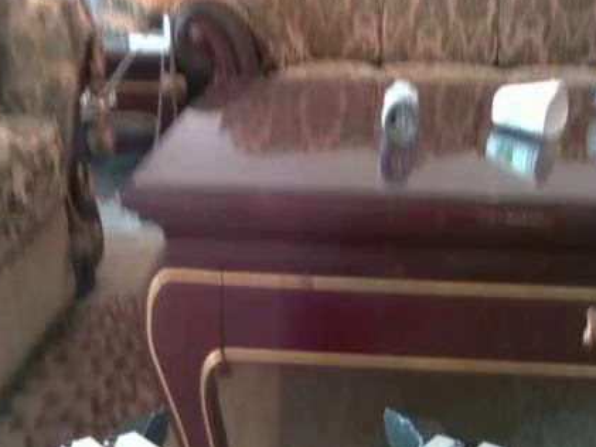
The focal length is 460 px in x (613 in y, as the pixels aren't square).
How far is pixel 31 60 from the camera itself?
1.182 metres

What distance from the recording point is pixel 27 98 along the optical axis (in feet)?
3.882

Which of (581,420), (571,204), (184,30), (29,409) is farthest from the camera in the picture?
(184,30)

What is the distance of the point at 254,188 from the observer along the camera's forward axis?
0.575 meters

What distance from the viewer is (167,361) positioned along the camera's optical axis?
67.6 centimetres

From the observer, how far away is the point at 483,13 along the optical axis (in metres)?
2.288

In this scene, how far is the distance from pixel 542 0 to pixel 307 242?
212.6cm

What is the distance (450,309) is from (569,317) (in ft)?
0.529

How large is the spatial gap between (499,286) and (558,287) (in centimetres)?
7.6

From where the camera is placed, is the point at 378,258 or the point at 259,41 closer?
the point at 378,258

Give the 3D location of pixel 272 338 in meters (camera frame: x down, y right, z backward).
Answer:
(0.126, -0.039, -0.665)

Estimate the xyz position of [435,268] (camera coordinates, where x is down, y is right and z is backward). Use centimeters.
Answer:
(4.5, 18.1, -63.2)

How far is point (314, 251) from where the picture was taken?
0.623 m

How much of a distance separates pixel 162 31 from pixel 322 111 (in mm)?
1310

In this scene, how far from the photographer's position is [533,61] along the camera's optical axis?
2.292 metres

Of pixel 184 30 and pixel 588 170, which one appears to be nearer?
pixel 588 170

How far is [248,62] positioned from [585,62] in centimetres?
159.5

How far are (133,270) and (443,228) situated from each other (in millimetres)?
1283

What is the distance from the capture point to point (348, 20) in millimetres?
2275

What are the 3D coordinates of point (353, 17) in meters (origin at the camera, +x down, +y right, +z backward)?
(-0.731, 0.252, -2.275)

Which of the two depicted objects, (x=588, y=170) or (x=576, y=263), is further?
(x=588, y=170)

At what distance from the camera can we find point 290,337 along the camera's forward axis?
664 millimetres

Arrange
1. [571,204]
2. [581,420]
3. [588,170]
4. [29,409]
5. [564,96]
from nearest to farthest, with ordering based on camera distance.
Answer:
[571,204] < [588,170] < [564,96] < [29,409] < [581,420]
